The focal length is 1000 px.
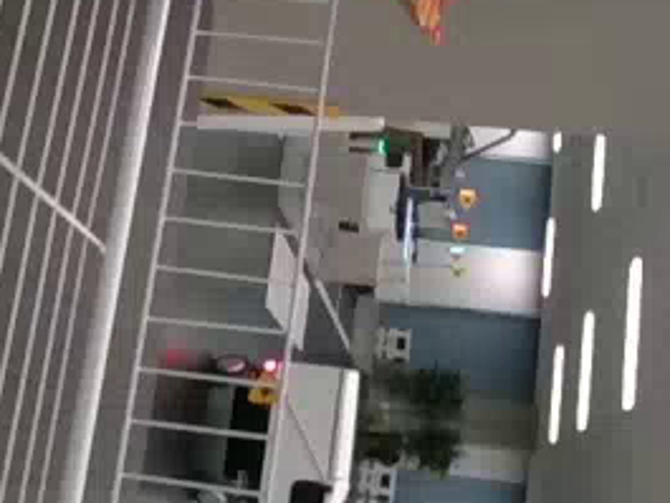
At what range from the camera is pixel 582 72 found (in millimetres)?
2052

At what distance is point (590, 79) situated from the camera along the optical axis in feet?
6.807

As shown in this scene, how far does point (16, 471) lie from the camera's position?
17.23 inches

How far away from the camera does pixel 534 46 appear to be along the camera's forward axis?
1.967 m

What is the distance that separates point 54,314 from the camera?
46.4cm

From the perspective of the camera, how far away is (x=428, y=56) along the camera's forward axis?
207.5cm

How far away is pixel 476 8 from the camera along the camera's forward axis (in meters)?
1.848

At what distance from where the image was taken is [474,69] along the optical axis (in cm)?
210.0

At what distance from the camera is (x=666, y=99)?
6.970ft
